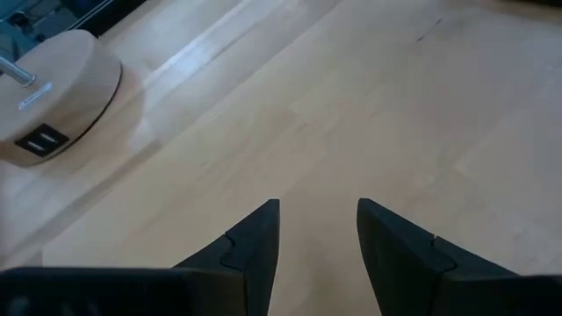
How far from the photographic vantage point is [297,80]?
193mm

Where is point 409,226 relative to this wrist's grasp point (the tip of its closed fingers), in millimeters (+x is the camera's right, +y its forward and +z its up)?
(25, -30, 1)

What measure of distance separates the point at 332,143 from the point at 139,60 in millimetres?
221

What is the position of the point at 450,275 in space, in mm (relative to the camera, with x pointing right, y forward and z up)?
(33, 56, -23)

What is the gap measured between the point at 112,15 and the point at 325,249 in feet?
1.233

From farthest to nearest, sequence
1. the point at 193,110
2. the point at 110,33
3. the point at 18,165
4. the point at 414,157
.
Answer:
the point at 110,33 > the point at 18,165 > the point at 193,110 > the point at 414,157

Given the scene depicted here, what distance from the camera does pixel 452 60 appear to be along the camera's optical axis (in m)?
0.162

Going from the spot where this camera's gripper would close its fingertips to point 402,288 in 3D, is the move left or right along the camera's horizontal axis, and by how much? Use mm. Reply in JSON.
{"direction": "right", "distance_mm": 20}

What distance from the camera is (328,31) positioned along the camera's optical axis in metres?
0.209

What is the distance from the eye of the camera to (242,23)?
0.821ft

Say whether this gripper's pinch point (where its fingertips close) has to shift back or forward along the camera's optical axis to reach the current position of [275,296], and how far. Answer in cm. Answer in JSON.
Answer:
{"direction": "forward", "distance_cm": 1.9}

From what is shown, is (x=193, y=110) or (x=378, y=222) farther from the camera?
(x=193, y=110)

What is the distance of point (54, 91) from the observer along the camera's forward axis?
0.233 metres

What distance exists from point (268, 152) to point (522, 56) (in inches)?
5.78

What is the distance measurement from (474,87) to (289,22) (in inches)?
5.73

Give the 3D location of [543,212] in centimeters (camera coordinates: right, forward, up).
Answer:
(10.4, 11.3, -2.1)

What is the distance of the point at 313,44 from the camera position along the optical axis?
0.207 metres

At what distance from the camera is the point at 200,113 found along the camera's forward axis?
207 mm

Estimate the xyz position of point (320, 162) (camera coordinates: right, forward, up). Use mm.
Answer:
(20, 156, -1)

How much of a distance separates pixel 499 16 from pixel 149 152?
241 mm

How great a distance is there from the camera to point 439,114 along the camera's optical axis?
0.148m

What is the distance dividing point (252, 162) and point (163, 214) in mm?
62

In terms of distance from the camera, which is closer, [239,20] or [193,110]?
[193,110]

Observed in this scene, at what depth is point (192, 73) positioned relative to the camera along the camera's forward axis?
237 mm

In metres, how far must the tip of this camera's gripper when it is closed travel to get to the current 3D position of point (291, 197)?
0.042

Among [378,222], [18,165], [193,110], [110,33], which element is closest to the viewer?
[378,222]
